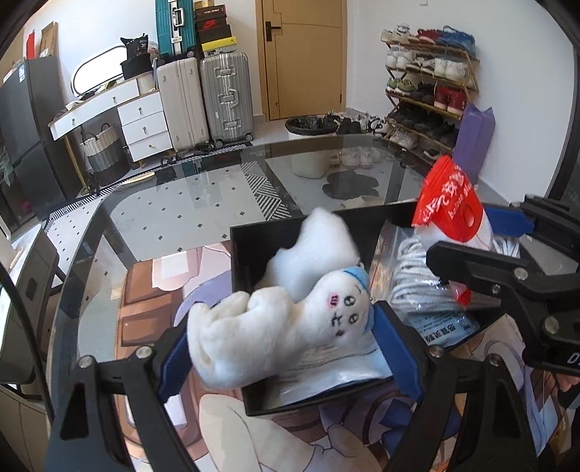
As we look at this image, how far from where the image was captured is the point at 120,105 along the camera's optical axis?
43.59 inches

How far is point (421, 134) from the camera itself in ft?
4.16

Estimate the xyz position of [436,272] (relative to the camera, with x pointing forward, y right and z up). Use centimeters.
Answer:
(9.7, 7.3, -1.8)

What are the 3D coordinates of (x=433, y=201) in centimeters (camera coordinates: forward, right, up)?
(9.2, 6.7, 1.6)

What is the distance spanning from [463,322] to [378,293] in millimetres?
70

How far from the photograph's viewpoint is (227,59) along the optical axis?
1200 millimetres

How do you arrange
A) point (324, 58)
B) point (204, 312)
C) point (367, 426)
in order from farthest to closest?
1. point (324, 58)
2. point (367, 426)
3. point (204, 312)

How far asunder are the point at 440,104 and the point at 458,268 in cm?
150.5

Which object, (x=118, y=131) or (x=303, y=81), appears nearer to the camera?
(x=118, y=131)

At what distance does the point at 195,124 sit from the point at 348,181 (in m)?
1.54

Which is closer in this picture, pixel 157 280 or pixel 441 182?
pixel 441 182

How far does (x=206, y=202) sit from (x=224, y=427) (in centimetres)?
28.5

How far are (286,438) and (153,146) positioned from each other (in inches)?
73.53

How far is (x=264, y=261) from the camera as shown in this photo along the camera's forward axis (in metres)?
0.17

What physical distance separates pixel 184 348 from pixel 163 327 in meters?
0.12

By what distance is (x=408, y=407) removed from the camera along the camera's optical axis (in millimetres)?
117

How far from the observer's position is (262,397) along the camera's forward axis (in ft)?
0.28

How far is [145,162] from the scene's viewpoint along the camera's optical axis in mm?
1517

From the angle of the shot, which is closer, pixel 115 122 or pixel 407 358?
pixel 407 358

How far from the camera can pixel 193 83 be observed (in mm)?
1241

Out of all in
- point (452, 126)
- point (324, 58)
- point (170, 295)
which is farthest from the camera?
point (324, 58)

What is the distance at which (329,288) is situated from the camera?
0.10 m

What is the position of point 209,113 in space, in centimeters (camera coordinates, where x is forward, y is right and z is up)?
(144.6, -59.1, 89.7)
